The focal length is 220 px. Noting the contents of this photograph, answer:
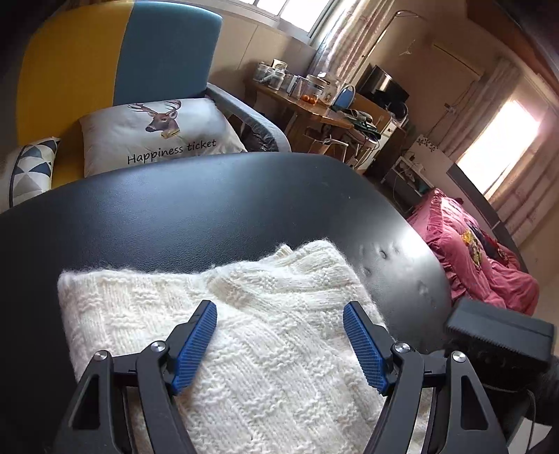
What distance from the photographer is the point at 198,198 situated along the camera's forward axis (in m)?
0.27

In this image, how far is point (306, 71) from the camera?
44.86 inches

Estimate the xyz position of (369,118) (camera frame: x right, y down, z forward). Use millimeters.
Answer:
(739, -1027, 1418)

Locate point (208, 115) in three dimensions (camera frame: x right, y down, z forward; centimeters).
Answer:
(-22.9, -41.8, 58.1)

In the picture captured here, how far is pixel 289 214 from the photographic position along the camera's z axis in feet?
1.07

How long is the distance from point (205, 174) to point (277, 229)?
0.14 meters

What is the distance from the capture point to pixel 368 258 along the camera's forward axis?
0.34 m

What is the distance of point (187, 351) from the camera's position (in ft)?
0.25

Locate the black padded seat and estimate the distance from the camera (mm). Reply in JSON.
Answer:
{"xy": [175, 217], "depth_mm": 236}

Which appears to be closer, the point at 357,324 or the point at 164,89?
the point at 357,324

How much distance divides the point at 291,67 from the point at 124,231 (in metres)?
1.46

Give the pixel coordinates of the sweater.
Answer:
[245, 335]

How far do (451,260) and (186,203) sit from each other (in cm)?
94.3

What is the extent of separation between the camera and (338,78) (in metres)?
1.07

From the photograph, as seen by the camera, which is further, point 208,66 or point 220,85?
point 220,85

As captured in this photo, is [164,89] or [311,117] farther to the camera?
[311,117]

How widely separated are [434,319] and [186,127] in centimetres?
78.3

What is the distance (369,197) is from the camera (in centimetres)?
51.3

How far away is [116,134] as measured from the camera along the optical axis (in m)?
0.39
